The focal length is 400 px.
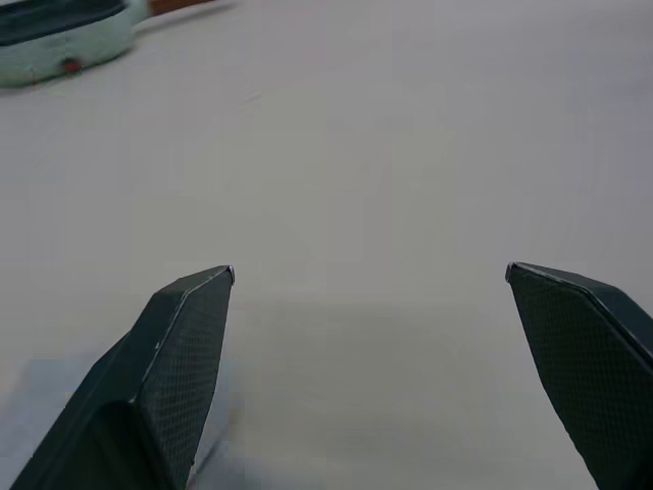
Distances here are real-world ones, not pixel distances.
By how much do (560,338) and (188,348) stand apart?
0.07 metres

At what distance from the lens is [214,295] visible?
0.293 ft

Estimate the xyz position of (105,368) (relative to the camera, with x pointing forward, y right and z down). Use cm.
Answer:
(6.1, -3.4, 1.9)

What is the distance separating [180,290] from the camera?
0.07 metres

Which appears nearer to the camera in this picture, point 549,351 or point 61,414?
point 61,414

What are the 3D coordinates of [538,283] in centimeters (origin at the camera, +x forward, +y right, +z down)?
(8.8, 4.7, 0.9)

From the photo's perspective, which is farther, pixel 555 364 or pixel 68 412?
pixel 555 364

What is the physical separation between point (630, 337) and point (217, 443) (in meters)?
0.11

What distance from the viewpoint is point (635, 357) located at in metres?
0.06

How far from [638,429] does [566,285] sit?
0.03 metres

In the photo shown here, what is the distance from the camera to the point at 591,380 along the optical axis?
0.229 ft

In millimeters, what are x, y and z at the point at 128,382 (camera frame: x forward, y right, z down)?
(58, -29, 20)

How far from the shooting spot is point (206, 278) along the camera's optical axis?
87 mm

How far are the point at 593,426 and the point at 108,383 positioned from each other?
8.0cm

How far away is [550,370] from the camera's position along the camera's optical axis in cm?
8.3

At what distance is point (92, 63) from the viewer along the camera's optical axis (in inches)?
18.84

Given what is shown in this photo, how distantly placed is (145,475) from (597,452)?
2.96 inches

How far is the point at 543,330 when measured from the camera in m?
0.09

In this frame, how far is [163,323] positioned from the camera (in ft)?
0.22
